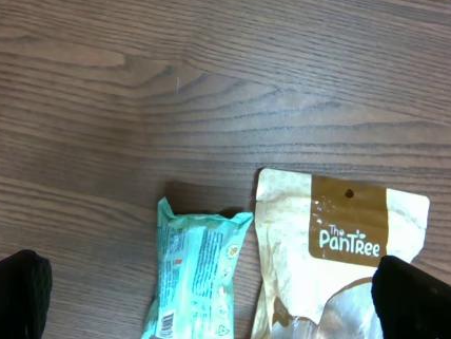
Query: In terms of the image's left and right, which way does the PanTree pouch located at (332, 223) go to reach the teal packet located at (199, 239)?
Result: left
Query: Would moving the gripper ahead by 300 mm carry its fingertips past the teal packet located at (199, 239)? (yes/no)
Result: yes
